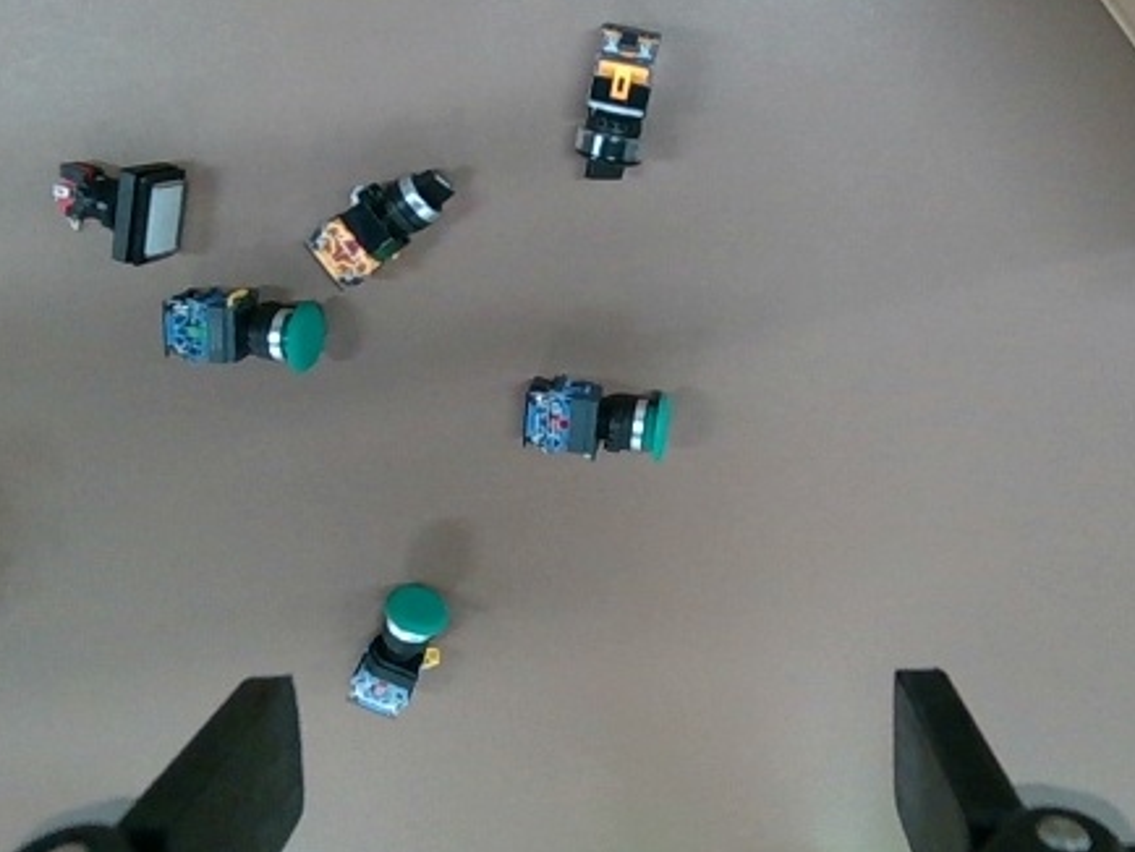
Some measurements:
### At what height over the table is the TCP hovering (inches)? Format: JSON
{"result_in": 15.7}

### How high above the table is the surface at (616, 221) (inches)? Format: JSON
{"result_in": 0.0}

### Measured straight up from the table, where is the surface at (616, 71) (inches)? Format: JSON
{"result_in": 1.3}

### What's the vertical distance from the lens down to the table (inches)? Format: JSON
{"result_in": 21.1}

